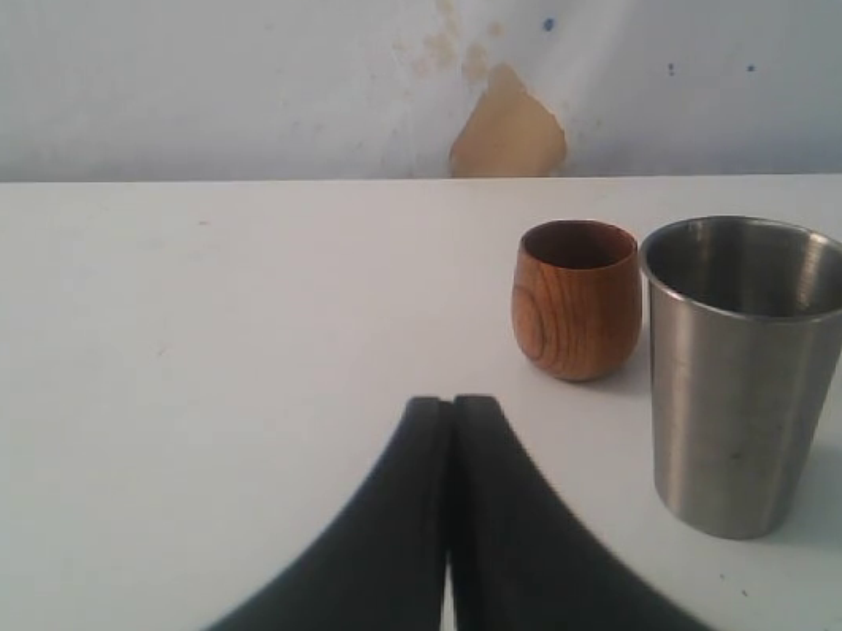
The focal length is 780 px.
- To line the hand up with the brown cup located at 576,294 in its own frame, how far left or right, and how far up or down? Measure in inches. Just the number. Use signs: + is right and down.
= +2.7, +4.0
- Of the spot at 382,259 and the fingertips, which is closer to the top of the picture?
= the spot at 382,259
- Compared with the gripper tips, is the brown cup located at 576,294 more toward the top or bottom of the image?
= top
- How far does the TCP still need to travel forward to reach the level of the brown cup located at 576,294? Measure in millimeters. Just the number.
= 267
